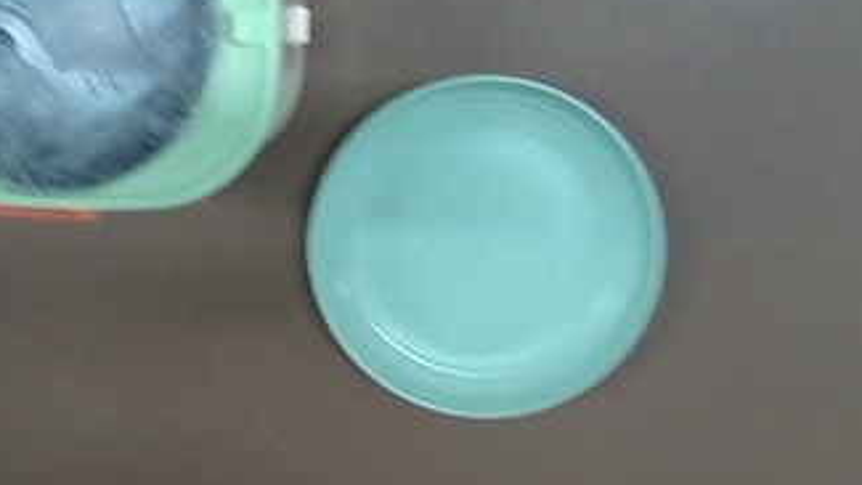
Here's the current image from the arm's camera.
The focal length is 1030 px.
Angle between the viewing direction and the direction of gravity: 12°
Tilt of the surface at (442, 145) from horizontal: 8°
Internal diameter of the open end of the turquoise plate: 7 in
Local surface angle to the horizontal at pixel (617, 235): 21°
